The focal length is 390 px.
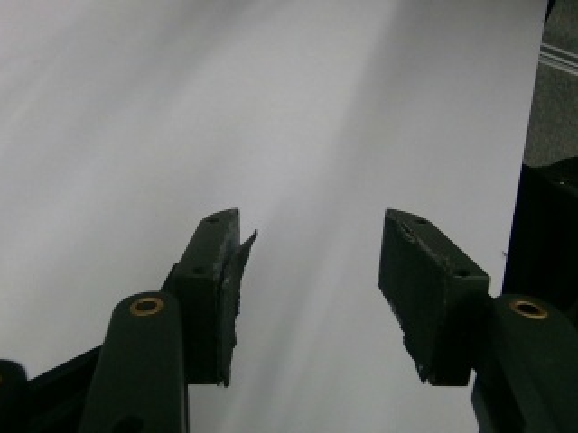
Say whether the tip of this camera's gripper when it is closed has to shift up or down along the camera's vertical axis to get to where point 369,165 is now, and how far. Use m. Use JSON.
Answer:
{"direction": "up", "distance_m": 0.037}

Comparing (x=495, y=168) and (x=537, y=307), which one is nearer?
(x=537, y=307)

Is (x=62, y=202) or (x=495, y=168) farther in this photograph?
(x=495, y=168)

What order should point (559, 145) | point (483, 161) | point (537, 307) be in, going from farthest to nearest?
point (559, 145)
point (483, 161)
point (537, 307)

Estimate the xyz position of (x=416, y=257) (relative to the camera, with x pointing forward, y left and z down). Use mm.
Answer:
(86, -28, 9)

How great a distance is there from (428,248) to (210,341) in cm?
4.8

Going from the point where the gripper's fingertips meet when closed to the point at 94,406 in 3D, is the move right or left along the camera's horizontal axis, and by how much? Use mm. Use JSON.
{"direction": "left", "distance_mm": 31}

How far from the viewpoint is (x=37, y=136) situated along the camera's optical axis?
0.217 metres

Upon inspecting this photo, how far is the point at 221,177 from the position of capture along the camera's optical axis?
21.7 centimetres

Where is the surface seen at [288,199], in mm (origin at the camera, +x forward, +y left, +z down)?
(215, 1, -9)

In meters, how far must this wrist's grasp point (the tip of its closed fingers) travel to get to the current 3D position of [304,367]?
0.092

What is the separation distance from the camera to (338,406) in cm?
17.5

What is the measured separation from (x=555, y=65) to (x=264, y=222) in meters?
1.379

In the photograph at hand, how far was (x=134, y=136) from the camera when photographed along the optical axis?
0.729ft

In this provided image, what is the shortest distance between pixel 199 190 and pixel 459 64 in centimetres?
19.6

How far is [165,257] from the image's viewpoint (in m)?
0.196

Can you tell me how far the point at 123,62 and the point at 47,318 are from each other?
0.159 meters

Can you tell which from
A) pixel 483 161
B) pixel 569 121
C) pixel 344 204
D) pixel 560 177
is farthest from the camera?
pixel 569 121

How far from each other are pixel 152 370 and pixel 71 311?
15.3cm

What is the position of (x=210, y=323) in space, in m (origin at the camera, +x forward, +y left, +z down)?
(0.075, 0.015, 0.021)

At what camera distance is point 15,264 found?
18.7 centimetres

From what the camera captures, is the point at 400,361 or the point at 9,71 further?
the point at 9,71

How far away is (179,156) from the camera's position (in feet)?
0.721

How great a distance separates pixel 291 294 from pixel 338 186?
0.220ft

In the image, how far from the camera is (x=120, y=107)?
9.04 inches

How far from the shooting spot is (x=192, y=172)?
216mm

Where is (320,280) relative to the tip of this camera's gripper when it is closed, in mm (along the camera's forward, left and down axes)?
(85, -9, 25)
